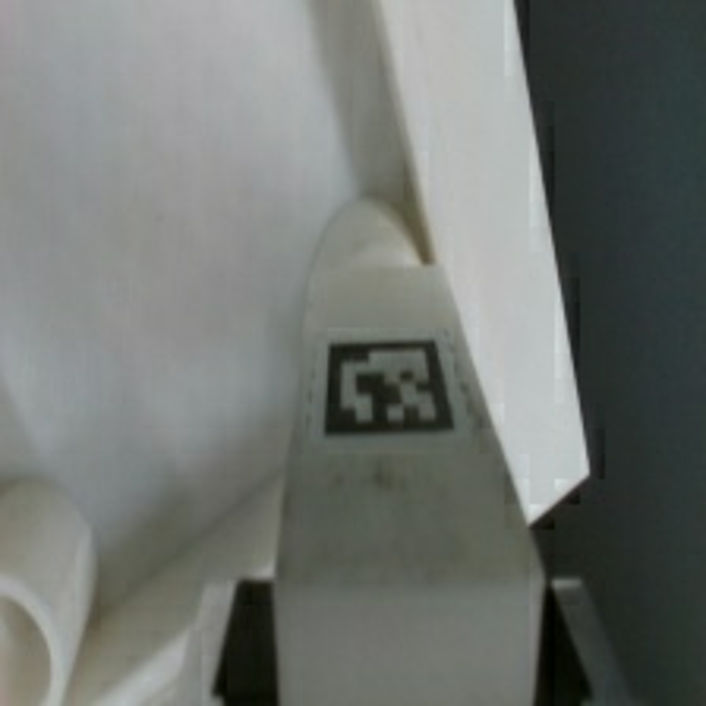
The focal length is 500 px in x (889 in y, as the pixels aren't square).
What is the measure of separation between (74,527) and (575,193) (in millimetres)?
163

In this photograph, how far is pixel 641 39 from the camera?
14.2 cm

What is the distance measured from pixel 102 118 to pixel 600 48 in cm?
13.8

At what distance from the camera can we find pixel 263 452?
0.513 feet

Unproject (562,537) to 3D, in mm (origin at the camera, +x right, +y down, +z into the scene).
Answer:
(73, 38, 179)

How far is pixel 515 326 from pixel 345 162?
53 millimetres

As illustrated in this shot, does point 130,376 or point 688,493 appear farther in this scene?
point 688,493

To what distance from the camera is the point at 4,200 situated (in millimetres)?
136

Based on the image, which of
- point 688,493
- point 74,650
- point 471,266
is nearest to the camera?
point 471,266

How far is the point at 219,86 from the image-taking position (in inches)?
5.27

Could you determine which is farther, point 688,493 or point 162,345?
point 688,493

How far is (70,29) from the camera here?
0.128 metres

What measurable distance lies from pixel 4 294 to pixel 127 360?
0.034m

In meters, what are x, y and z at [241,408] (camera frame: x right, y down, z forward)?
(-0.036, 0.011, 0.153)

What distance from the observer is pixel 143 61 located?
0.131m

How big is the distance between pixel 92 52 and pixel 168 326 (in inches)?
1.77

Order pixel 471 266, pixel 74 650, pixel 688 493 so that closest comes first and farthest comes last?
pixel 471 266 → pixel 74 650 → pixel 688 493

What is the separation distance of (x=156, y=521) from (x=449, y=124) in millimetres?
113

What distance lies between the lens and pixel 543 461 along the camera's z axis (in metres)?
0.138

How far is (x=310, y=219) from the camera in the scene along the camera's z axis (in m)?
0.143

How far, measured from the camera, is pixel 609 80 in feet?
0.472

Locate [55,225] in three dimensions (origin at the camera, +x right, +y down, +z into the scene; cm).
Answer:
(-8.4, -1.9, 13.8)
